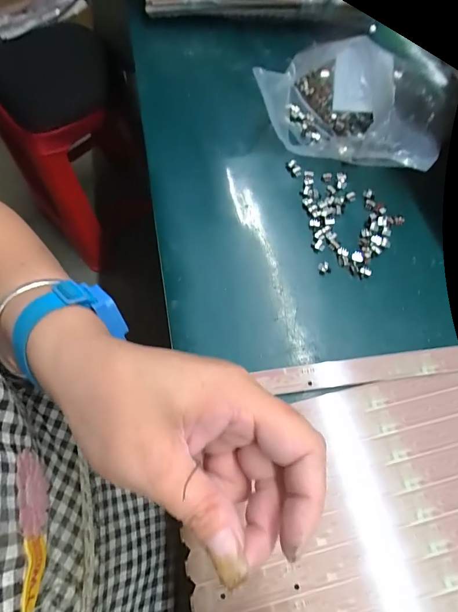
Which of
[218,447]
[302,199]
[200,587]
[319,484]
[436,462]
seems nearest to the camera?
[319,484]

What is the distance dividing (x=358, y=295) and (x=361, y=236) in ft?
0.198

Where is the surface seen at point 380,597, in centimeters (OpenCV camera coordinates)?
(8.6, 16.5, 19.6)

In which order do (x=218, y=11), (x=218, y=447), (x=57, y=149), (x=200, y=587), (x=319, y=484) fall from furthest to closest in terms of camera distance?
(x=57, y=149), (x=218, y=11), (x=200, y=587), (x=218, y=447), (x=319, y=484)

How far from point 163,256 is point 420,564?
274mm

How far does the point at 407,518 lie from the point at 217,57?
0.637m

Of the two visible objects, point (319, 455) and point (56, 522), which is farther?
point (56, 522)

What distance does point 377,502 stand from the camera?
0.715 ft

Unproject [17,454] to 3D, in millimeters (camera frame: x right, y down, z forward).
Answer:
(-106, 74, 173)

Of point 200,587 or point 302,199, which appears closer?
point 200,587

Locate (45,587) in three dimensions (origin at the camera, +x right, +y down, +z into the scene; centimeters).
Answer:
(-10.7, 16.4, 20.3)

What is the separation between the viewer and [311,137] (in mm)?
374

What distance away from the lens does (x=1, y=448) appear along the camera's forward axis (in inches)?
6.49

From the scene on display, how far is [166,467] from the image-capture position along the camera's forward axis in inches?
5.38

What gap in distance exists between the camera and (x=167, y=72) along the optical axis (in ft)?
2.087

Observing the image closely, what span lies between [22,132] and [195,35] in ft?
1.670

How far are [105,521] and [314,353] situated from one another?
0.190 metres

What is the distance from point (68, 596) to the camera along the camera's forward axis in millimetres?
206

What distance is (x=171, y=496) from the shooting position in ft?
0.449

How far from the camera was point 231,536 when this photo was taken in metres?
0.139

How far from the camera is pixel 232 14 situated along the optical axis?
1.681 feet

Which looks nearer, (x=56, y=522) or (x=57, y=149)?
(x=56, y=522)

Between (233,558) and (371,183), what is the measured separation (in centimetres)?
33.2
